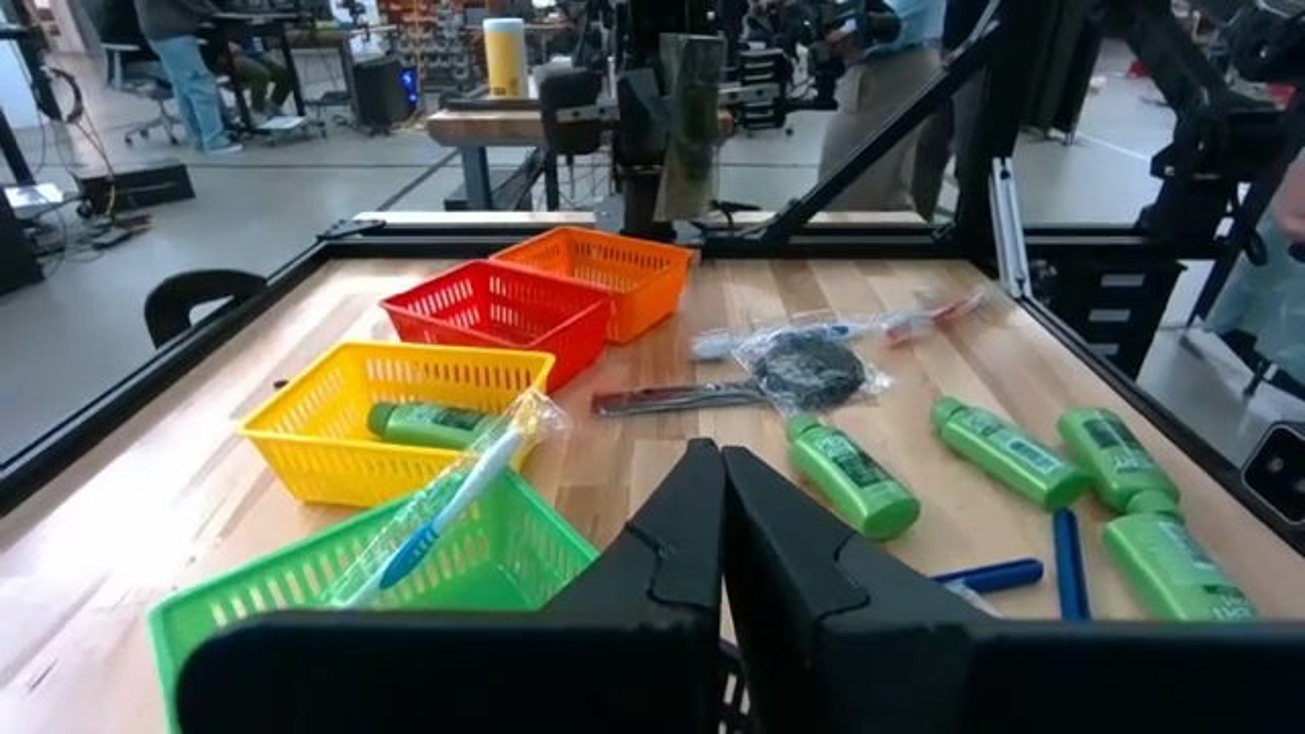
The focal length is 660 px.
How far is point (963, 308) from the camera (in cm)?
63.3
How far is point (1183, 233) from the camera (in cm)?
74.3
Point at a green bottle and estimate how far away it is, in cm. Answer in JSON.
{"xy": [877, 502], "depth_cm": 35.9}
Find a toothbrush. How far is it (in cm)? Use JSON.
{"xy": [492, 461], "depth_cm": 32.2}
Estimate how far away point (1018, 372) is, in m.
0.531
